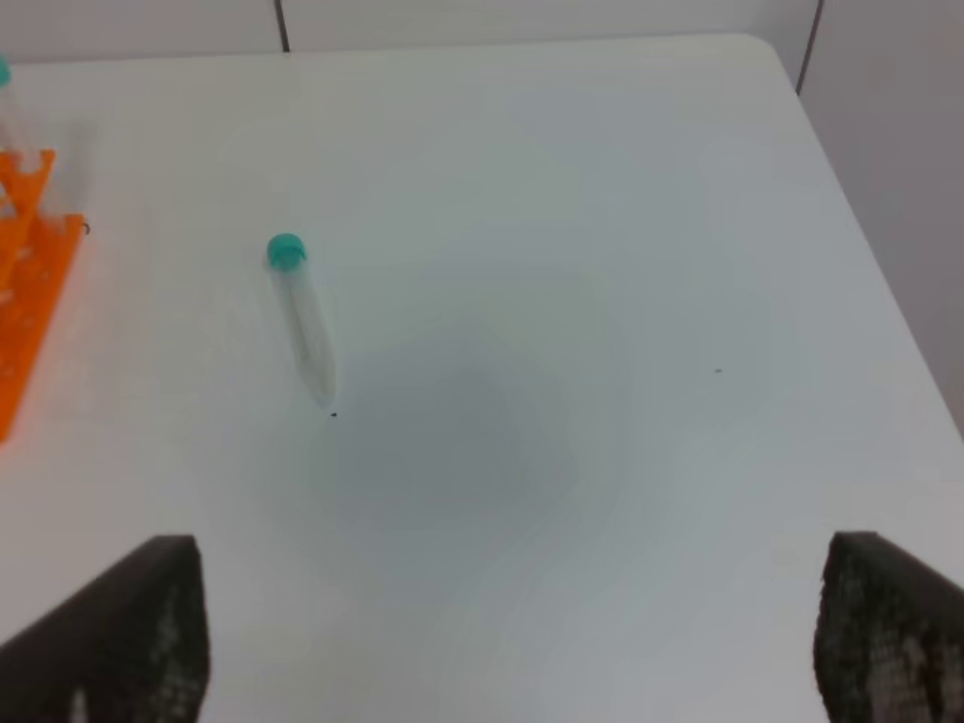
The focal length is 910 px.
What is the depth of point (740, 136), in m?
0.558
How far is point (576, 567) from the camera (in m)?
0.367
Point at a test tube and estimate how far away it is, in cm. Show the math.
Position in the image: (302, 321)
Endpoints: (286, 324), (321, 316)
Size in the image = √((321 − 286)² + (324 − 316)²) = 36 px
Physical size ≈ 1.8 cm
Depth = focal length × physical size / size in the image = 910 × 1.8 / 36 = 45.5 cm
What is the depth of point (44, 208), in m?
0.474
